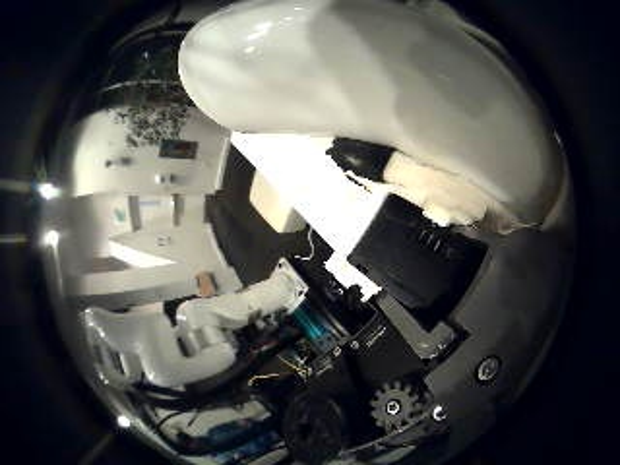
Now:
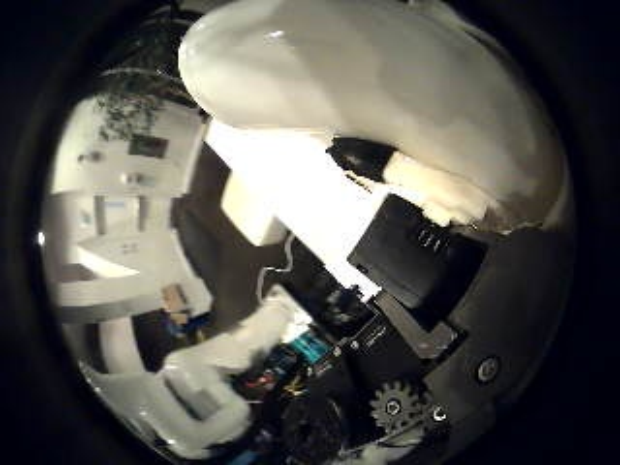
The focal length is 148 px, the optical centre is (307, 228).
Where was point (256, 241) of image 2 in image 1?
[280, 229]
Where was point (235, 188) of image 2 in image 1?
[260, 184]
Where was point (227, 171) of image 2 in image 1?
[253, 169]
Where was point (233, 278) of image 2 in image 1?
[261, 266]
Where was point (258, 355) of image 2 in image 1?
[257, 314]
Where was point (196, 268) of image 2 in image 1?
[228, 258]
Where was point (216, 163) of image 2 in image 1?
[244, 162]
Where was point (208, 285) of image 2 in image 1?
[238, 273]
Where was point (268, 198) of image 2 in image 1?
[280, 186]
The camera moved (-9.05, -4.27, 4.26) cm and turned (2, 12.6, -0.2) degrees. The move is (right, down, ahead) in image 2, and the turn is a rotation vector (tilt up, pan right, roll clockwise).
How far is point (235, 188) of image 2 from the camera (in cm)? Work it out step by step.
Same point in image 1: (260, 184)
Lens distortion: too large to triangulate
Depth ≈ 94.7 cm
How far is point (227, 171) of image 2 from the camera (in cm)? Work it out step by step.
Same point in image 1: (253, 169)
Lens distortion: too large to triangulate
Depth ≈ 145.6 cm
